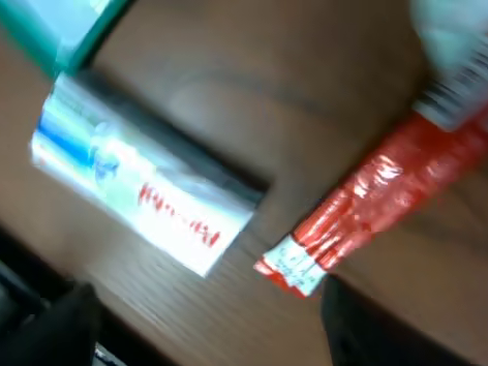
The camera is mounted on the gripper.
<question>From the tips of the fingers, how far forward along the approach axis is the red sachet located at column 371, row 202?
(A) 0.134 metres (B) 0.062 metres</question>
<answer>B</answer>
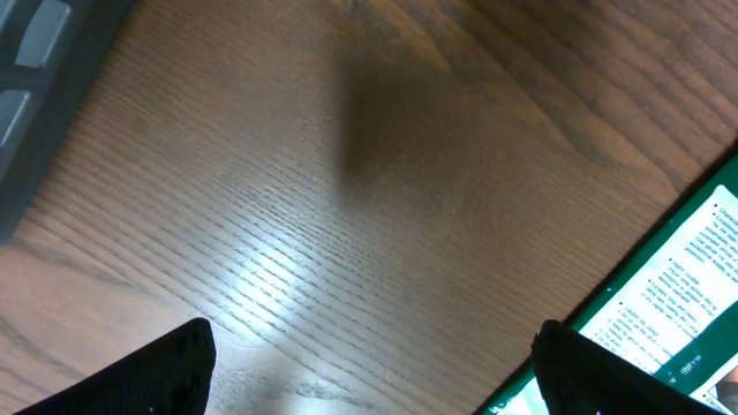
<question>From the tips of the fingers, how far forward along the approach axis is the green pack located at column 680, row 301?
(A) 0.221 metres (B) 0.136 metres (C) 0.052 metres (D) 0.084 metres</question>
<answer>D</answer>
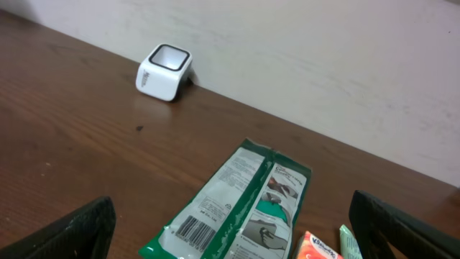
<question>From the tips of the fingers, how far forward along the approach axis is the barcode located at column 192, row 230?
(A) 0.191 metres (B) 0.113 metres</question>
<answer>B</answer>
